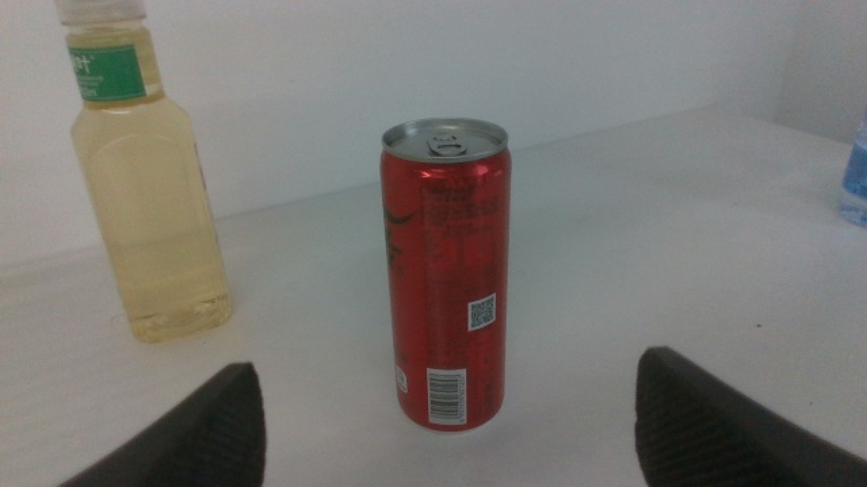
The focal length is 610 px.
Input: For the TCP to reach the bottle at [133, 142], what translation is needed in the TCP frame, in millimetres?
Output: left 165 mm, up 4 mm, forward 230 mm
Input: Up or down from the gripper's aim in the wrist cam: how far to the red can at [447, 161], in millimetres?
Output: up 17 mm
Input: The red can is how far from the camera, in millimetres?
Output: about 237 mm
